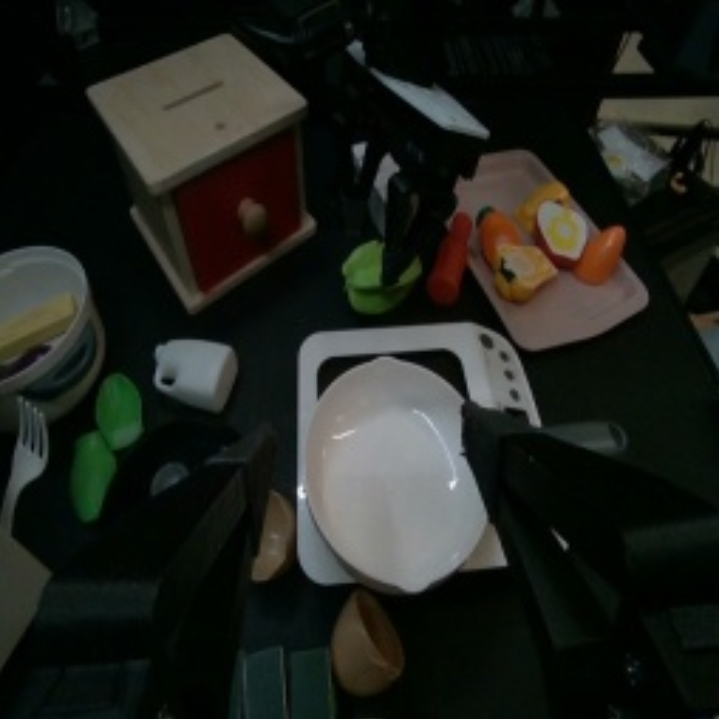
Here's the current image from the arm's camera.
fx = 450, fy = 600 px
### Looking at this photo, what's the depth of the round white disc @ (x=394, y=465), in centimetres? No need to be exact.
31 cm

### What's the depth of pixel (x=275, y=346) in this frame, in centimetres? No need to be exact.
45 cm

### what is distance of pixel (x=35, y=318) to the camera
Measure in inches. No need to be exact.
15 in

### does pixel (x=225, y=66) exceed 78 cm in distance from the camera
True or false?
false

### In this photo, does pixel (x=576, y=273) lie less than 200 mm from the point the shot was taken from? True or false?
false

